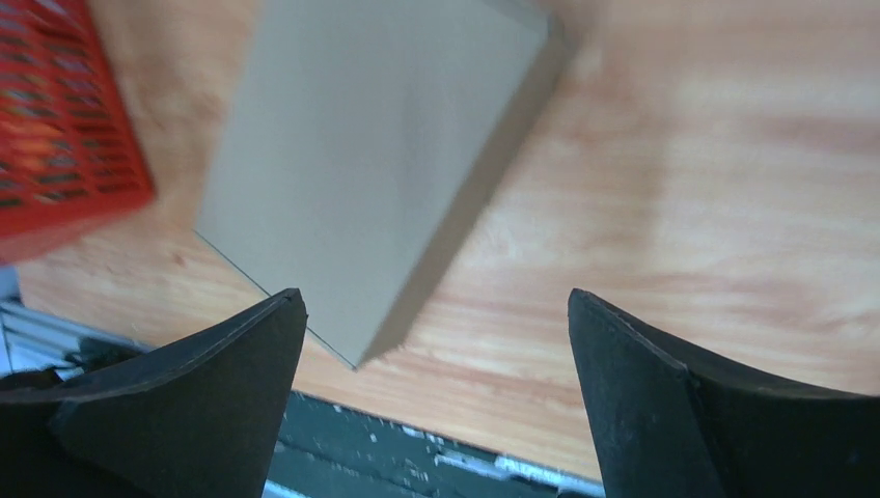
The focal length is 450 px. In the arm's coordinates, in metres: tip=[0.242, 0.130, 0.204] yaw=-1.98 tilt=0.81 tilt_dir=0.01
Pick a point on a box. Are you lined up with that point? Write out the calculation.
Box: at (395, 88)
Where the gripper would land if it went straight down: (533, 235)
Error right in the picture ≈ -0.070 m
Error up in the picture ≈ 0.094 m
Picture right, in the arm's axes = (cos(yaw), sin(yaw)) = (cos(-1.98), sin(-1.98)) = (-0.398, -0.917)
Picture up, in the arm's axes = (-sin(yaw), cos(yaw)) = (0.917, -0.398)
Move = error right × picture right + error up × picture up = -0.070 × (-0.398, -0.917) + 0.094 × (0.917, -0.398) = (0.114, 0.027) m
Target = tip + move = (0.242, 0.130) + (0.114, 0.027) = (0.356, 0.157) m
Length of the move = √(0.114² + 0.027²) = 0.117 m
Lined up (within 0.02 m)? 0.117 ≥ 0.02, so no
